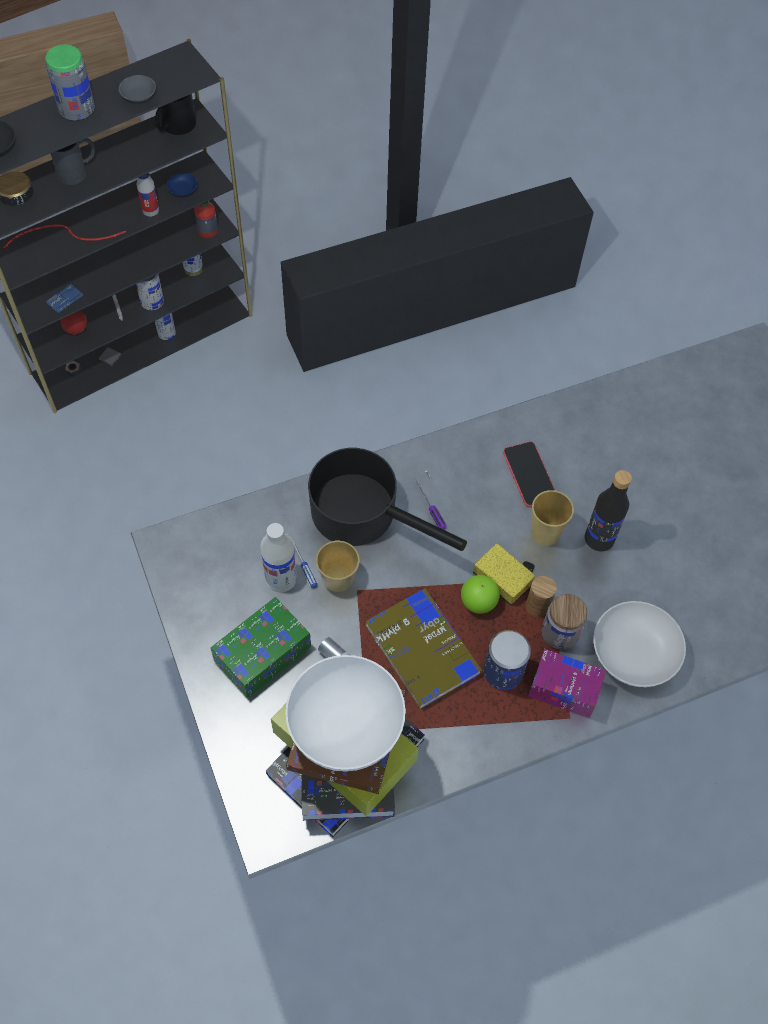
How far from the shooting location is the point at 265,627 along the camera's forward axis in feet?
6.98

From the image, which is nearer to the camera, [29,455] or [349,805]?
[349,805]

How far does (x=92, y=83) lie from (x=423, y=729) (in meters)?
1.72

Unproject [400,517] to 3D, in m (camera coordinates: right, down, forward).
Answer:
(0.031, 0.010, 2.206)

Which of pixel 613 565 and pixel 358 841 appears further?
pixel 358 841

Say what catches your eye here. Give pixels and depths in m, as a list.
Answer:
- bowl (639, 644): 2.190 m
- book (423, 648): 2.156 m

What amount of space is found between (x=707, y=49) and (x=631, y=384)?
2.27 meters

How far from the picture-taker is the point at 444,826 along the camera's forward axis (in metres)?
2.80

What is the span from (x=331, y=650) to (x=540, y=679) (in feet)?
1.25

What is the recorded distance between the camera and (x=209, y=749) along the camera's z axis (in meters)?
2.08

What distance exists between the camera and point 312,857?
9.044ft

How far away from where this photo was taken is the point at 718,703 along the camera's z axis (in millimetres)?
2966

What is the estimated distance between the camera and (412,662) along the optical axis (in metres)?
2.14

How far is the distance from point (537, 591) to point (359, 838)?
954 millimetres

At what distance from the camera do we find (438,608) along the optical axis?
2.20 m

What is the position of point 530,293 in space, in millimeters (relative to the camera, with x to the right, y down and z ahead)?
(445, -664, 3555)

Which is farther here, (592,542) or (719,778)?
(719,778)

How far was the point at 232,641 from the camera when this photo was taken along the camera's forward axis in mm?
2114
